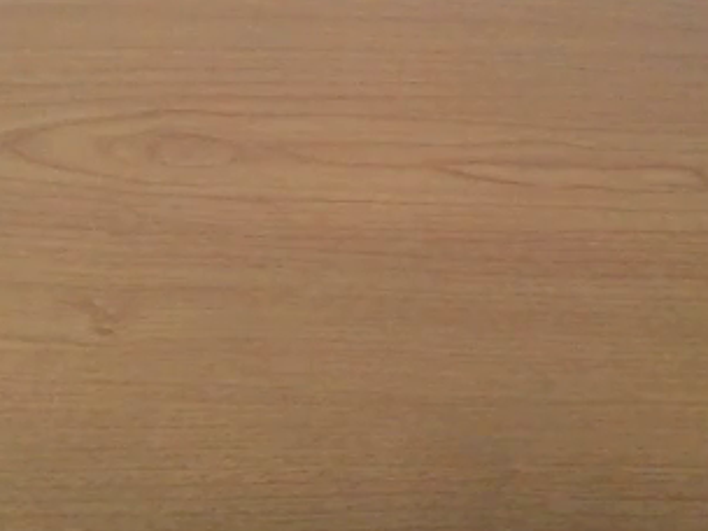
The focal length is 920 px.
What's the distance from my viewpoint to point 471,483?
about 21.4 cm
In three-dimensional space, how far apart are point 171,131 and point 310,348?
about 10.2 cm
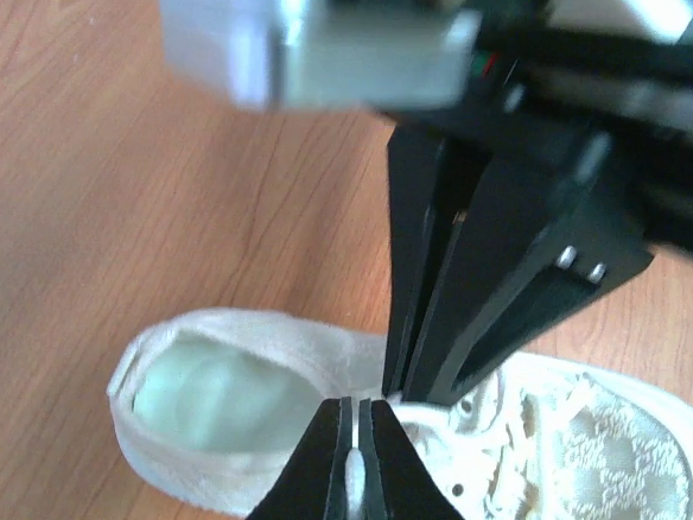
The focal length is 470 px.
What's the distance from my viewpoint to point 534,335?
about 13.1 cm
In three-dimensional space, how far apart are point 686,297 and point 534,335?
about 19.1 cm
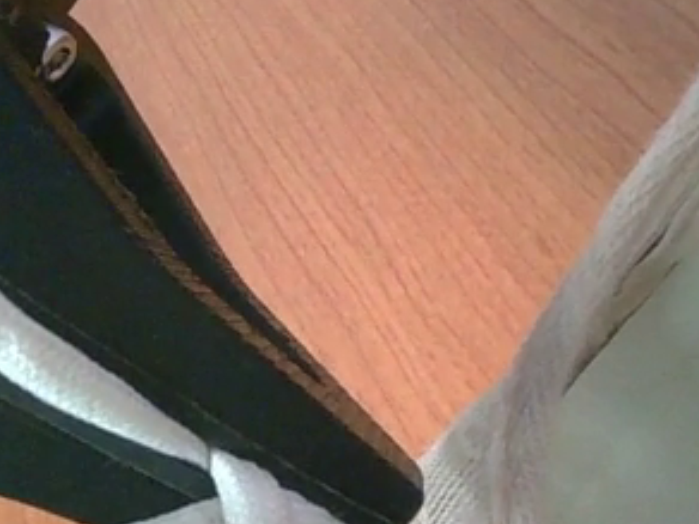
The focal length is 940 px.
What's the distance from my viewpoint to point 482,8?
about 24.6 cm
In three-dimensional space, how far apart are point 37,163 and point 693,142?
about 6.9 cm
